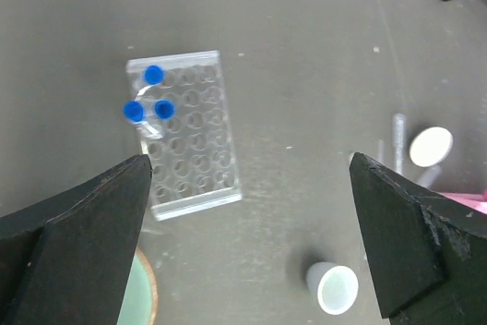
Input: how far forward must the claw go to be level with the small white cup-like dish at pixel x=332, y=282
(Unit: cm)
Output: ~2.7 cm
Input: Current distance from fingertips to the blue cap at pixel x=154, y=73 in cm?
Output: ~12.6 cm
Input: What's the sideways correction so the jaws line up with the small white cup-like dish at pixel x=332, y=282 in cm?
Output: 8.7 cm right
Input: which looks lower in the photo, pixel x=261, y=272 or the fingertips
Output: pixel x=261, y=272
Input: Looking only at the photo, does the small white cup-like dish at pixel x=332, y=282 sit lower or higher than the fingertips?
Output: lower
